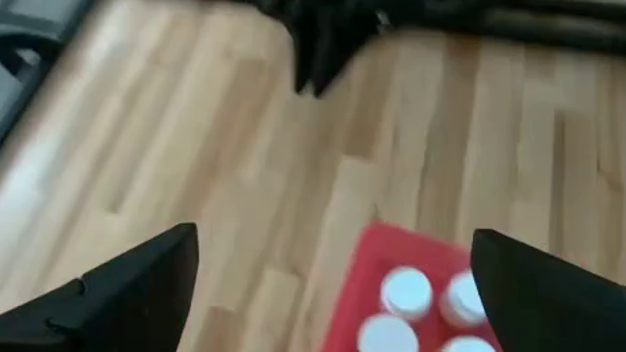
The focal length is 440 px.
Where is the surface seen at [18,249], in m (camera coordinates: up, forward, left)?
(-0.082, 0.473, 0.326)

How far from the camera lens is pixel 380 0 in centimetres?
34.3

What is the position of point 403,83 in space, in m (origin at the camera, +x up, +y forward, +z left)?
(0.115, 0.545, -0.111)

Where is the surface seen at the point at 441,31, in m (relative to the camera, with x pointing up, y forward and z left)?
(0.190, 0.579, -0.168)

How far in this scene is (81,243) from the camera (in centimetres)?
47.3

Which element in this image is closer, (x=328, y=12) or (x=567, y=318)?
(x=567, y=318)

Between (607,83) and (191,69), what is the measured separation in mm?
516

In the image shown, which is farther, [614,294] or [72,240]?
[72,240]

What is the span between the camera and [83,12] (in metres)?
0.625

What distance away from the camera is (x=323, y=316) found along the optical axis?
42.6 cm

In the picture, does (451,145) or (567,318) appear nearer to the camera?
(567,318)

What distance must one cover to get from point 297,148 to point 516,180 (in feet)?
0.800

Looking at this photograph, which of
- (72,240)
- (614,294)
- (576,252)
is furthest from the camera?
(72,240)

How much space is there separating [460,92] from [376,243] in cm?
24.2

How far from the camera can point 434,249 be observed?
391mm

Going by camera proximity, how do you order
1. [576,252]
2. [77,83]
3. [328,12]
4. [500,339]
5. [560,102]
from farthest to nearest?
[77,83] > [560,102] > [576,252] > [328,12] > [500,339]

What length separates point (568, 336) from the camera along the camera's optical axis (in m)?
0.077

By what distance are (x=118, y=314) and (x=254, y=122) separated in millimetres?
473

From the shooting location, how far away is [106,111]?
55.2 centimetres

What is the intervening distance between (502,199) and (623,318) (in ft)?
1.413

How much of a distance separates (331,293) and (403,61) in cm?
30.6

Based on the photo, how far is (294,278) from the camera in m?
0.444

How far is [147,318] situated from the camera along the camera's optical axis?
7.8 centimetres
